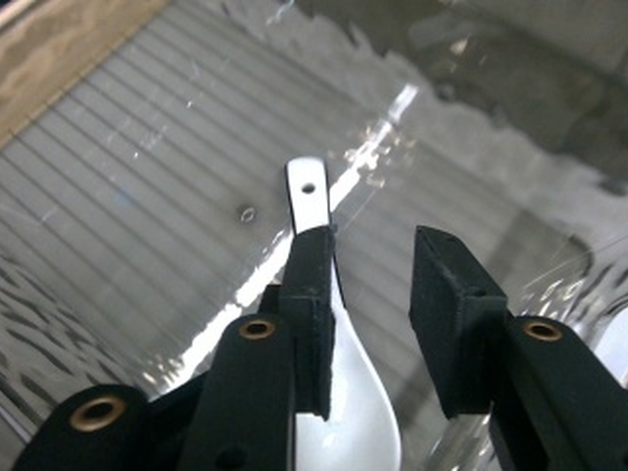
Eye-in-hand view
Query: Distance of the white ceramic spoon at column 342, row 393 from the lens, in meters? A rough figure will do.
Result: Approx. 0.14 m
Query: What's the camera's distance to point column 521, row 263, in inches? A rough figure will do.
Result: Approx. 7 in
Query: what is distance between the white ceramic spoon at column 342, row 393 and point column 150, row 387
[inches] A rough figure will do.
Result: Approx. 3 in
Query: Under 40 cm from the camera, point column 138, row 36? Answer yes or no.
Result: Yes
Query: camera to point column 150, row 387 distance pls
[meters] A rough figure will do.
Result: Approx. 0.17 m
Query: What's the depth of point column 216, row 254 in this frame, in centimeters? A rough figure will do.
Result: Approx. 18 cm
